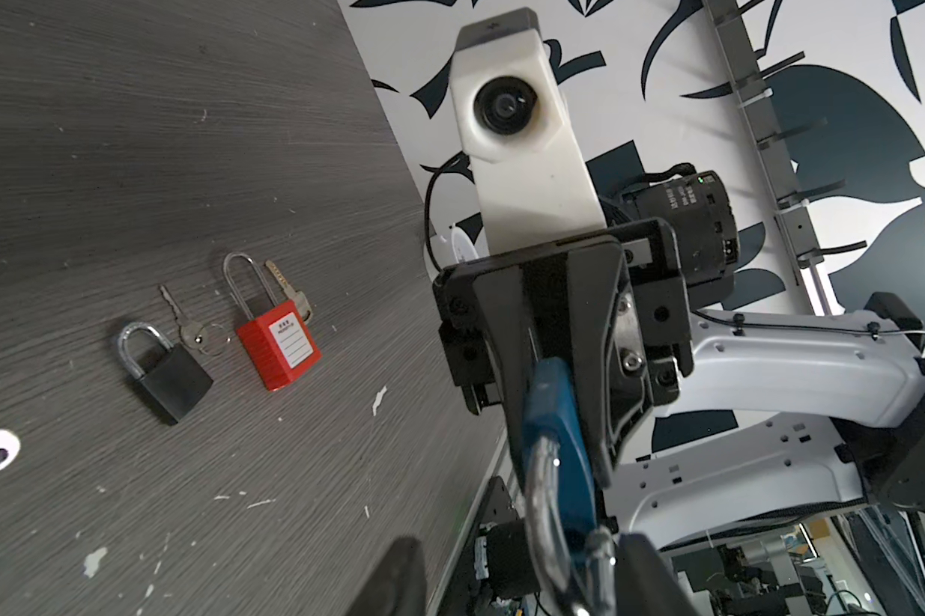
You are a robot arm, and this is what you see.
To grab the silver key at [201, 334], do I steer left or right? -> left
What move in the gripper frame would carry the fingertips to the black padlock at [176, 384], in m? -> left by 0.176 m, down by 0.076 m, forward by 0.153 m
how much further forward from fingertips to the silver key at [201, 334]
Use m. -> around 0.196 m
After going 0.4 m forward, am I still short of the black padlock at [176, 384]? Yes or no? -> no
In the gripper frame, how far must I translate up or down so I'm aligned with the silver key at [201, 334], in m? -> down by 0.074 m
